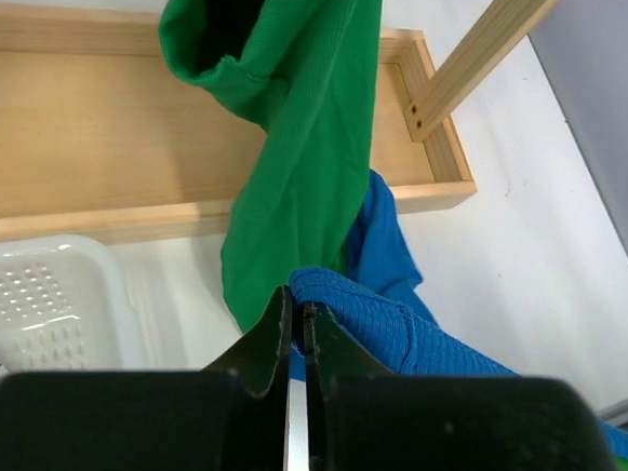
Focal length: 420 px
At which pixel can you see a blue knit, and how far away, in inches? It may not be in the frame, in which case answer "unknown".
(414, 330), 5.1 inches
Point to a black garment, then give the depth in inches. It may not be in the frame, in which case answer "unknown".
unknown
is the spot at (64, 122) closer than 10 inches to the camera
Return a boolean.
False
